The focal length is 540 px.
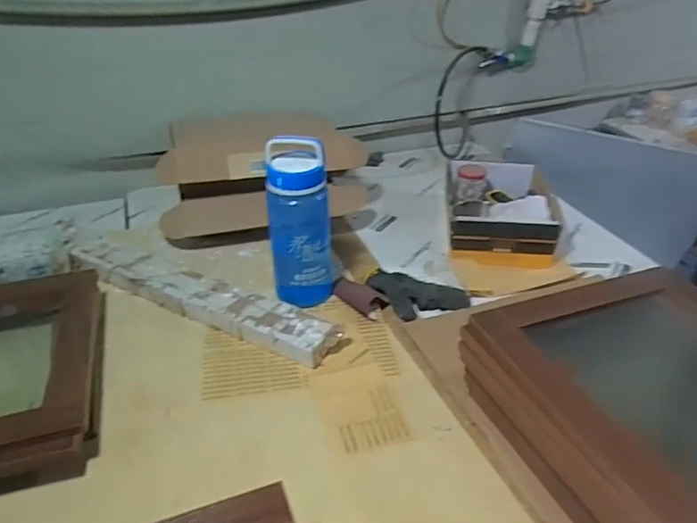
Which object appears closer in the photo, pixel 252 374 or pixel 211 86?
pixel 252 374

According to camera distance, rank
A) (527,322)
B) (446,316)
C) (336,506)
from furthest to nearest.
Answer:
(446,316), (527,322), (336,506)

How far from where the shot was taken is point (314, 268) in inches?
35.36

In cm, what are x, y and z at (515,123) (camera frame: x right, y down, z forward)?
(47.1, -38.9, 151.2)

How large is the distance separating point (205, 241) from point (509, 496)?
795mm

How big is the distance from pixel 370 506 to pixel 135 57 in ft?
4.454

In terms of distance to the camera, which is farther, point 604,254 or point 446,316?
point 604,254

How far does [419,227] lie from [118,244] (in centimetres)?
63.7

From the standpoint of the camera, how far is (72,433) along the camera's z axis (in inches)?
26.62

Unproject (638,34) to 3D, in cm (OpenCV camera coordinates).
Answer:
(89.2, -69.9, 165.0)

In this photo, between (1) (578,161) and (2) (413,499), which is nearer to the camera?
(2) (413,499)

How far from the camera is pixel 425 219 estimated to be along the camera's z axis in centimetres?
124.9

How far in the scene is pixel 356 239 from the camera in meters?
1.164

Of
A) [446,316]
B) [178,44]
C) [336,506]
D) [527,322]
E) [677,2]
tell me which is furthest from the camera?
[677,2]

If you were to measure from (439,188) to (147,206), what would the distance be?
0.723m

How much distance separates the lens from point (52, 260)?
912 millimetres

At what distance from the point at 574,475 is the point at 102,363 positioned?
0.675 m

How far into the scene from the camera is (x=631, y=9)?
1604 mm

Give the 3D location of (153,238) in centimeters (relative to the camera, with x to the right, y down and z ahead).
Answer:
(-39.8, -4.6, 109.1)

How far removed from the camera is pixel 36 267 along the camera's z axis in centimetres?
90.2

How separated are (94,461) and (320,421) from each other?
0.290 m

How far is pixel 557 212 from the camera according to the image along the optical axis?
1116mm

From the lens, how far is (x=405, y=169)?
4.910 ft
